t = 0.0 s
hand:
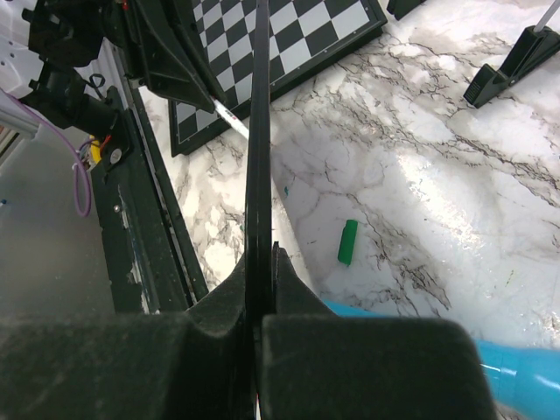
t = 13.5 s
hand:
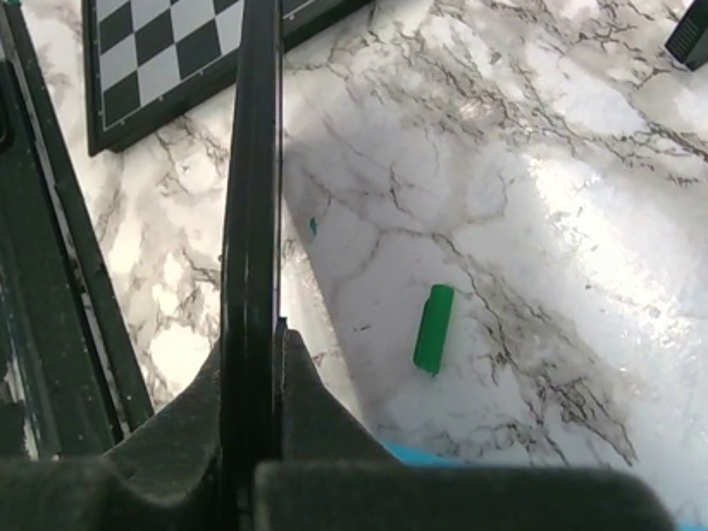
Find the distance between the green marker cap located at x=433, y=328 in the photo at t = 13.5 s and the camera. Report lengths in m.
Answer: It's about 0.327 m away.
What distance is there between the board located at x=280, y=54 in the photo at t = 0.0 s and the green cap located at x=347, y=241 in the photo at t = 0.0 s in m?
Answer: About 0.249 m, straight-line.
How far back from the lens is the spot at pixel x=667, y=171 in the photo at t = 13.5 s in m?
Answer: About 0.305 m.
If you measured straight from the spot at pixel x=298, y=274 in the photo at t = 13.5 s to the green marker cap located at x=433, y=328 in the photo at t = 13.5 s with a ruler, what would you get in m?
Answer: It comes to 0.088 m.
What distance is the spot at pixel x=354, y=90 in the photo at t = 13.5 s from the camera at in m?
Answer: About 0.398 m from the camera.
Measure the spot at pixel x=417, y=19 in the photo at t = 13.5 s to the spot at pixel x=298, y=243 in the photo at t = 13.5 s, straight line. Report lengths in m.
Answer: About 0.146 m apart.
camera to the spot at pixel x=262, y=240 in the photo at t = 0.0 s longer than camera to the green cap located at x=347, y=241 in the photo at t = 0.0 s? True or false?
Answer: False
